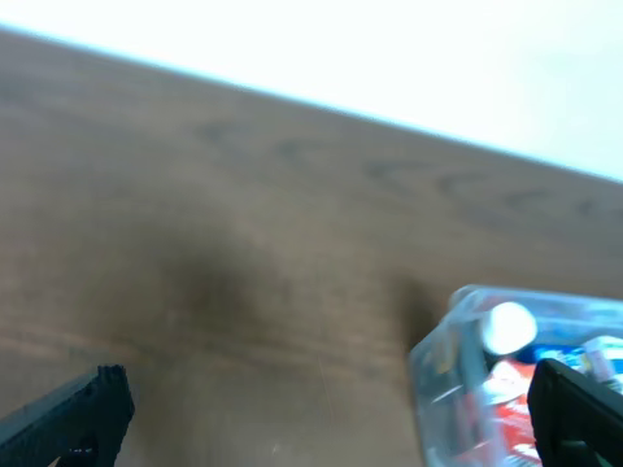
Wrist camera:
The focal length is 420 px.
What's farther from the viewpoint: point (97,27) or point (122,413)?
[A] point (97,27)
[B] point (122,413)
A
At what distance from the camera does point (46,122) appear?
[A] 67cm
[B] 24cm
[C] 40cm
[D] 112cm
C
Guess how far point (448,151) is from the lens.
[A] 58cm
[B] 107cm
[C] 31cm
A
Point (46,122) from point (351,225), distance?
[A] 31cm
[B] 47cm
A
Point (264,53) is how far from point (122,413)?
[A] 46cm
[B] 97cm
A
Depth of point (351,225) from the viewer?
[A] 70cm
[B] 44cm
B
